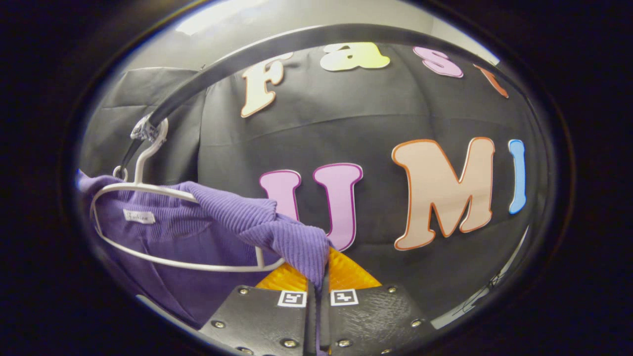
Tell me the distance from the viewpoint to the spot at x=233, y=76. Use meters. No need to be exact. The spot at x=233, y=76 sits about 0.57 meters away.
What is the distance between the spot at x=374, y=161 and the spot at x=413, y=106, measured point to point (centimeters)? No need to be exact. Close to 22 centimeters.
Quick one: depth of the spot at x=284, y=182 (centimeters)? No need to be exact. Maybe 47 centimeters.
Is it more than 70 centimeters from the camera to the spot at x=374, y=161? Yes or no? No
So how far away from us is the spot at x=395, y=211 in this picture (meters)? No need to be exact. Estimated at 0.36 meters.
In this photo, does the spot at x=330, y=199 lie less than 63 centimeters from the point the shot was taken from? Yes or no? Yes
